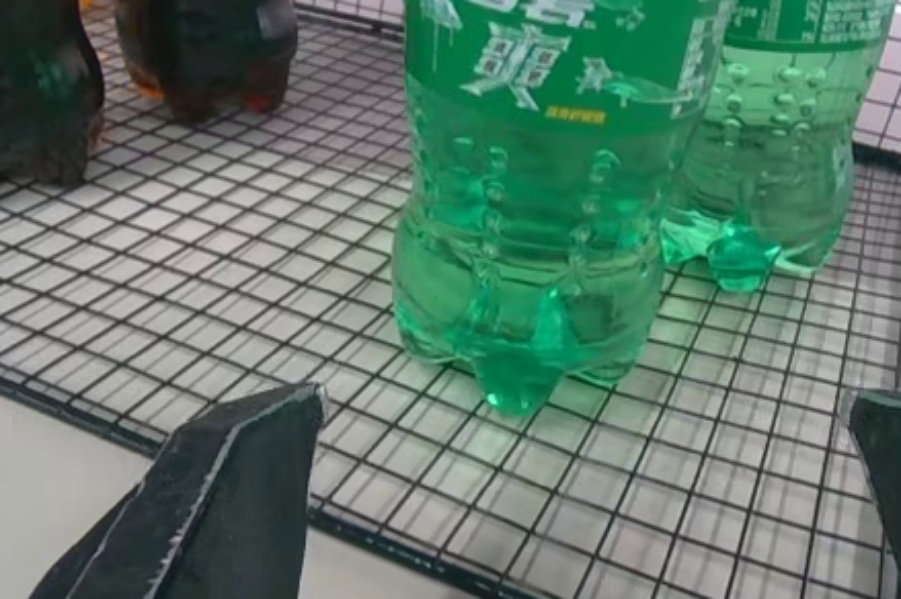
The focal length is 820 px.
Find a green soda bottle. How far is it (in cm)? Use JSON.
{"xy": [549, 97], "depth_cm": 14.6}
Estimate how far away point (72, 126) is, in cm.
25.6
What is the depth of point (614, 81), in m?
0.143
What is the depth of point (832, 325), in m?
0.247
